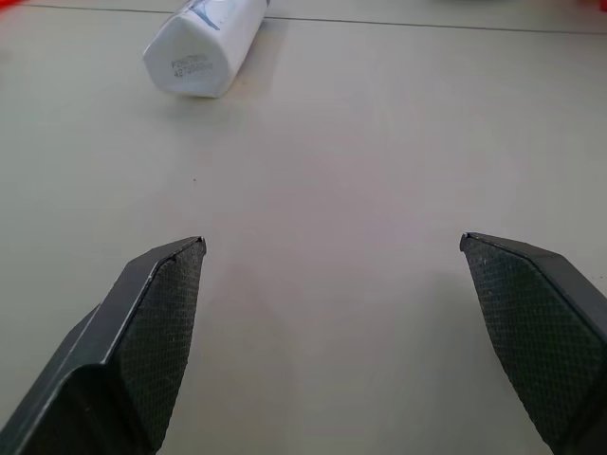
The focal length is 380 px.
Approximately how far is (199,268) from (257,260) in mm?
27

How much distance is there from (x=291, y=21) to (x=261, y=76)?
0.262ft

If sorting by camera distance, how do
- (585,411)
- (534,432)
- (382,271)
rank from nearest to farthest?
(585,411)
(534,432)
(382,271)

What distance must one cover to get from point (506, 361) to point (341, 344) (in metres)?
0.038

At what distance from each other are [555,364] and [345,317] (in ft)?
0.165

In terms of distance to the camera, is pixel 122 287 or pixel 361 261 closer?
pixel 122 287

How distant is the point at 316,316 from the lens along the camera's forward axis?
0.104 meters

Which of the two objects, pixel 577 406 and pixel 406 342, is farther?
pixel 406 342

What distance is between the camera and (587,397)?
0.193ft

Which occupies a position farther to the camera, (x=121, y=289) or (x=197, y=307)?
(x=197, y=307)

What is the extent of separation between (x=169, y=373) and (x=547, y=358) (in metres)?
0.069

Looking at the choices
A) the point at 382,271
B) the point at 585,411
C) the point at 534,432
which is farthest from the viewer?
the point at 382,271

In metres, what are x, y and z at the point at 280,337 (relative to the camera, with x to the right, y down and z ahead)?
(-0.005, 0.029, 0.100)

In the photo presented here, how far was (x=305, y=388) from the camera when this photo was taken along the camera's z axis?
0.091m

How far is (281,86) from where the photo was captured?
0.657ft

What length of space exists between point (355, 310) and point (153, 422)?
5.8 cm

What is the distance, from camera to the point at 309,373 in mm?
93

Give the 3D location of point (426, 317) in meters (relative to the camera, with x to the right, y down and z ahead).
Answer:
(0.034, 0.024, 0.099)

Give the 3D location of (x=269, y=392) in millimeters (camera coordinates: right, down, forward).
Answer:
(-7, 40, 90)

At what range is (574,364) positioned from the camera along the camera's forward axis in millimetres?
60

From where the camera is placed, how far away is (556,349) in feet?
0.209

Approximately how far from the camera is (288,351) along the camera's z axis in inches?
3.83

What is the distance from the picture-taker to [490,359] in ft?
0.289
